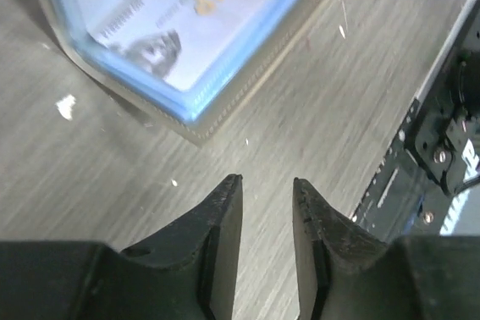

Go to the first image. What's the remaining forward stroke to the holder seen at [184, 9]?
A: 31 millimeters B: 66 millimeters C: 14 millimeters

B: 66 millimeters

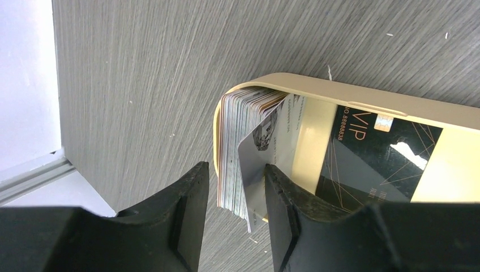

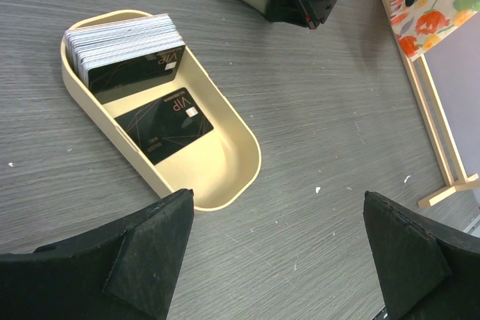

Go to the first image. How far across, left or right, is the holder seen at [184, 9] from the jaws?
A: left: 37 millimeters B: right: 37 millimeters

A: left: 37 millimeters

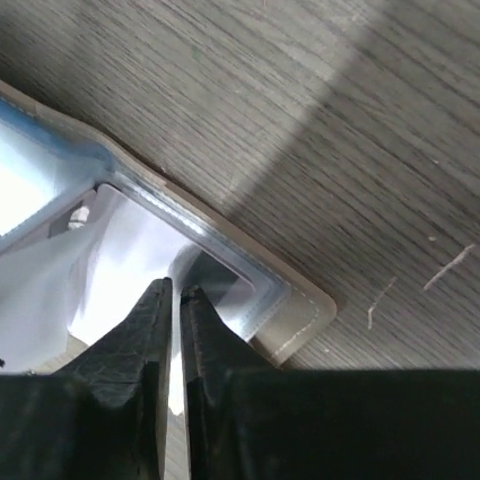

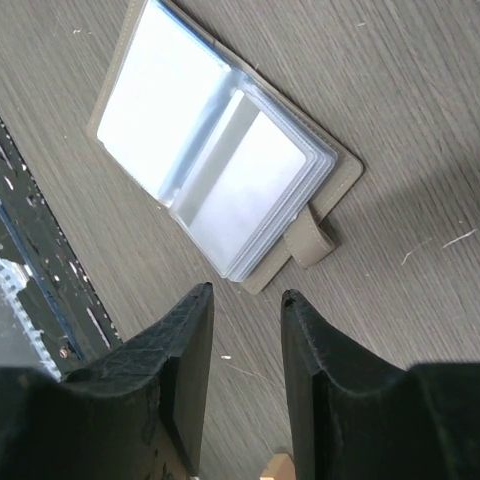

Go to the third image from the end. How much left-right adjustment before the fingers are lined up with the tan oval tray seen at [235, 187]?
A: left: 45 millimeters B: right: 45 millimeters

A: left: 45 millimeters

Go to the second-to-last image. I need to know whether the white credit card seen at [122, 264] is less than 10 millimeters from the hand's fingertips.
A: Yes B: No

B: No

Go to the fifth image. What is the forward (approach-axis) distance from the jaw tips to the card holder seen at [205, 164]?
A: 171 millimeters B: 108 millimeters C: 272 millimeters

B: 108 millimeters

